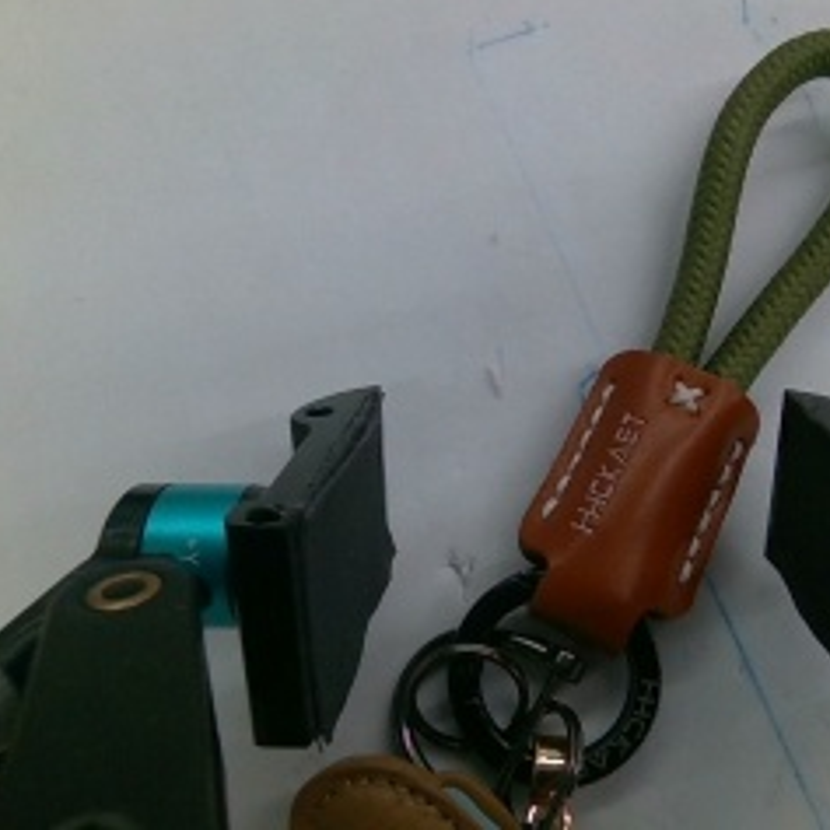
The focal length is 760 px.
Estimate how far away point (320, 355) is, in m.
0.12
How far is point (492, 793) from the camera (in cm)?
9.8
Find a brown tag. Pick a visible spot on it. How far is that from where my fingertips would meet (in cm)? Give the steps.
Where the fingertips would meet: at (573, 459), depth ≈ 11.4 cm
Brown tag: at (628, 506), depth ≈ 9.9 cm
Ahead = object depth - fingertip depth = 9.9 - 11.4 = -1.5 cm
Right of the fingertips ≈ 0.6 cm
Down from the fingertips ≈ 0.5 cm
Distance = sqrt(ahead^2 + right^2 + down^2) = sqrt((-1.5)^2 + 0.6^2 + 0.5^2) = 1.7 cm
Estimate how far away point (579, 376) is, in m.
0.12
